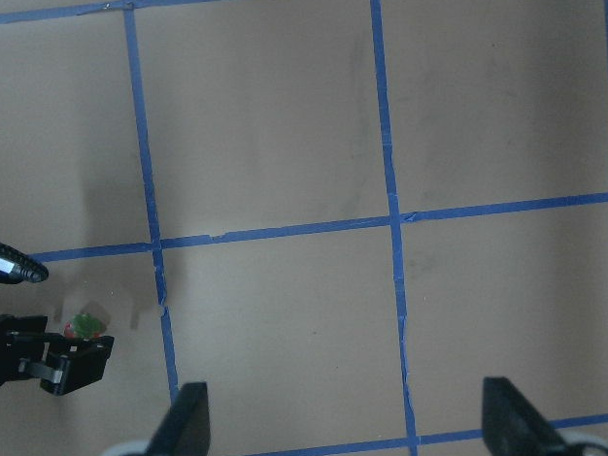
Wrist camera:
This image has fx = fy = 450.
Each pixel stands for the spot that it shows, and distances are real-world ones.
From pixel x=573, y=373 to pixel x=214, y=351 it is 0.383 m.
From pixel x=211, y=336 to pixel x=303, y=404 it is 0.121 m.
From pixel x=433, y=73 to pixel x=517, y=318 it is 0.269 m.
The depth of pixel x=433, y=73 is 0.449 m.
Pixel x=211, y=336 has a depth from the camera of 0.468 m.
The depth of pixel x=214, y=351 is 0.469 m.
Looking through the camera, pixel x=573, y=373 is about 0.478 m away.
